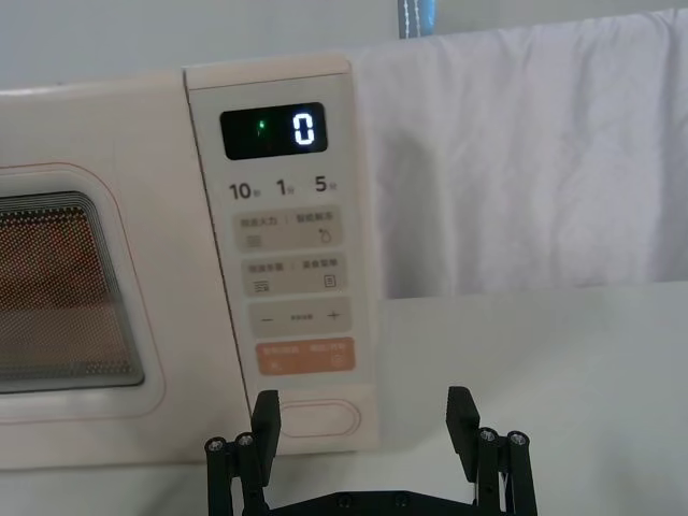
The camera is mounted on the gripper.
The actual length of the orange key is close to 5.8 cm.
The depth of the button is 26.8 cm.
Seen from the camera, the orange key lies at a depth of 25.2 cm.
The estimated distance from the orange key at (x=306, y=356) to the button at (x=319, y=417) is 4.6 cm.
